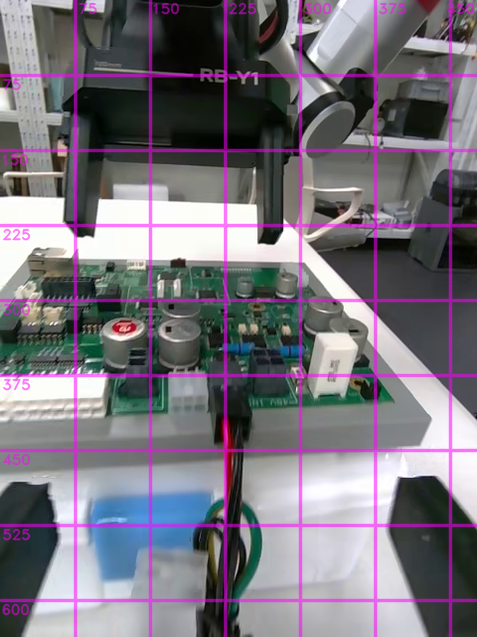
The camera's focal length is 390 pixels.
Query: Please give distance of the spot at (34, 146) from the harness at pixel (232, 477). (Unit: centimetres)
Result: About 278.0 centimetres
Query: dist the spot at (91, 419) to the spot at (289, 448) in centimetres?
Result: About 7.3 centimetres
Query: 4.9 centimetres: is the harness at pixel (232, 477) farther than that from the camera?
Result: Yes
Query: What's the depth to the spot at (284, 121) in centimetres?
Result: About 20.7 centimetres
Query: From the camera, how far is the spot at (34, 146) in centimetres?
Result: About 236.3 centimetres
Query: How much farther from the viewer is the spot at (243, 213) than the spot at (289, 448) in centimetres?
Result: About 85.9 centimetres
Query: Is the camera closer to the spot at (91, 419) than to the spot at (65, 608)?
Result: Yes
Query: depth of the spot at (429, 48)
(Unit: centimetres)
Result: About 253.9 centimetres
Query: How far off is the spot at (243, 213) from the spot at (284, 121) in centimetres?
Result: About 81.5 centimetres
